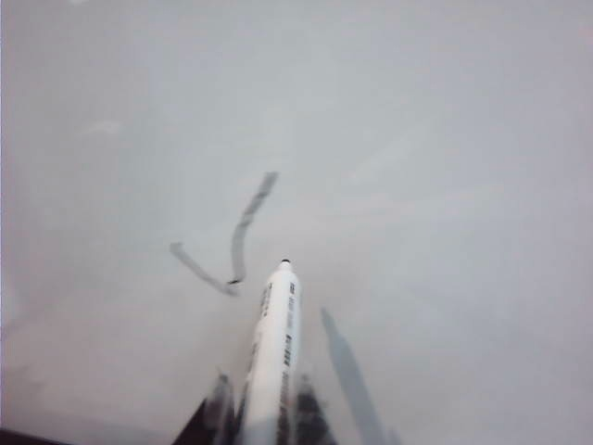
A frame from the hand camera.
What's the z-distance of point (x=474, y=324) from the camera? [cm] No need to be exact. about 22 cm
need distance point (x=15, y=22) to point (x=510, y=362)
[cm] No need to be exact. about 39 cm
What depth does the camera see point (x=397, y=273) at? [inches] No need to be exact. about 9 in
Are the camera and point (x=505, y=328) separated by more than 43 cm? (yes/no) no
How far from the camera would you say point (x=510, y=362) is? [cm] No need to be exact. about 22 cm
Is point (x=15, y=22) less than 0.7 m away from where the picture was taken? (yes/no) yes
